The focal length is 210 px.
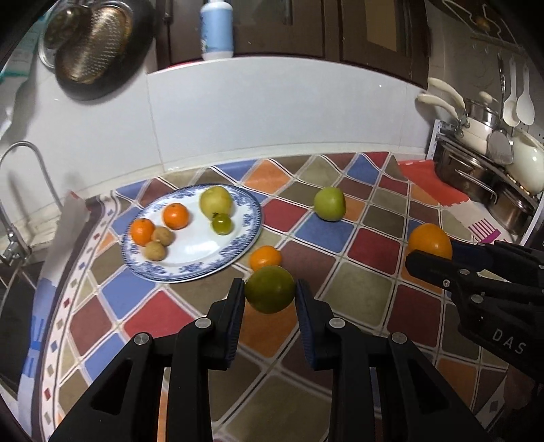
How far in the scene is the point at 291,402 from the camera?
12.6 cm

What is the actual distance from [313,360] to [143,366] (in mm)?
58

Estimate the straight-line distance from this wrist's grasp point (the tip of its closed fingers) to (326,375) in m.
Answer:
0.101

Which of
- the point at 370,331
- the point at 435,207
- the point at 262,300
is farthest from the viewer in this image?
the point at 435,207

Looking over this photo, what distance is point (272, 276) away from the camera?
111 mm

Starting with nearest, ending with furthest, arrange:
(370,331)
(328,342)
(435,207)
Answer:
(328,342) → (370,331) → (435,207)

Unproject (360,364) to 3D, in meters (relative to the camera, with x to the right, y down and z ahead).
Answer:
(0.028, 0.041, 0.051)

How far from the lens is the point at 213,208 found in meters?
0.278

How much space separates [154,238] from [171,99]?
249mm

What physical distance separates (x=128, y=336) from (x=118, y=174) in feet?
1.100

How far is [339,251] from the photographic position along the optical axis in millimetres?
254

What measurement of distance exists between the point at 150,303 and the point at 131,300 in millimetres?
29

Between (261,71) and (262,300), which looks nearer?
(262,300)

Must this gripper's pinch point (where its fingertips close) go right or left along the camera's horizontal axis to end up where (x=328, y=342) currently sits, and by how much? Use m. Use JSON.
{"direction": "right", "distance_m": 0.022}

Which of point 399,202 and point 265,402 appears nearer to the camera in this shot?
point 265,402

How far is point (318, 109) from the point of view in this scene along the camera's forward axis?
0.368 meters

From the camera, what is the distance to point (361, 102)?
0.370 metres

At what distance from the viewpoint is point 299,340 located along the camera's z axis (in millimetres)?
170

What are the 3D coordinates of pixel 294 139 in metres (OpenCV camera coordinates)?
(0.051, -0.189, 0.401)

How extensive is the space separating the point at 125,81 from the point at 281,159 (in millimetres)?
344

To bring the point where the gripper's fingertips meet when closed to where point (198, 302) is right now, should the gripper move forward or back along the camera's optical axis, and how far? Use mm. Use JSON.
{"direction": "forward", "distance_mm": 72}

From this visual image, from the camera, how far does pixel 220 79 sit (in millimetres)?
291

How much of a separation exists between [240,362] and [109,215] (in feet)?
1.271

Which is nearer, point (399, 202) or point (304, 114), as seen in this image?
point (399, 202)

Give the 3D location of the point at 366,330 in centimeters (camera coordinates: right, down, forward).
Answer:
(9.4, 9.7, 17.1)

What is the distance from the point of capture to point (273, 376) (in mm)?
144

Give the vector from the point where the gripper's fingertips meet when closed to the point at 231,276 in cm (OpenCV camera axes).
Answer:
(-4.3, 1.6, 9.9)
